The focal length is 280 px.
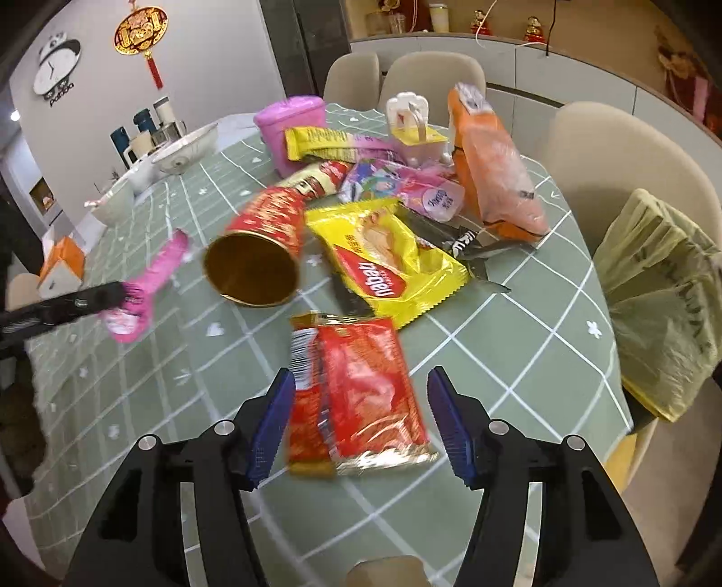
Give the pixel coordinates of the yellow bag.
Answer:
(653,298)

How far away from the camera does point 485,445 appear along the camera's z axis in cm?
7.0

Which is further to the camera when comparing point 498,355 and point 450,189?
point 450,189

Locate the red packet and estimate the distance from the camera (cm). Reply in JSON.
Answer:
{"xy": [361, 389], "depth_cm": 12.9}

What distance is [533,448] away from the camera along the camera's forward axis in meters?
0.065

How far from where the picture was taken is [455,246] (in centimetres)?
18.0

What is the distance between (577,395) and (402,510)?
11.9 centimetres

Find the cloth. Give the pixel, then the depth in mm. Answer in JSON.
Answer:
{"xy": [519, 343], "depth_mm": 151}

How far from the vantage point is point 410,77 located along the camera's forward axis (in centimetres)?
71.1

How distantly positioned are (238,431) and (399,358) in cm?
9.0

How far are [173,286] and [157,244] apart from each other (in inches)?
4.84

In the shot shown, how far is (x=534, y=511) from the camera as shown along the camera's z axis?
0.310 feet

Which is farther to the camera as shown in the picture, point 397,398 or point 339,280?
point 339,280

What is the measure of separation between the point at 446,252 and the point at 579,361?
0.116 meters

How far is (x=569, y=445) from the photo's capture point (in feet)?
0.189

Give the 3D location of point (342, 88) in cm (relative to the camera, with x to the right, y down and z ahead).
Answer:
(-9.1, -101.0, 102.5)

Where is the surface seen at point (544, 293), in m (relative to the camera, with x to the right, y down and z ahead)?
(0.130, -0.007, 0.167)

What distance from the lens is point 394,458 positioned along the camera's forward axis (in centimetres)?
11.5

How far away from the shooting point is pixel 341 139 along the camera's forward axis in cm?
26.3

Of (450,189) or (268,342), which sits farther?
(450,189)
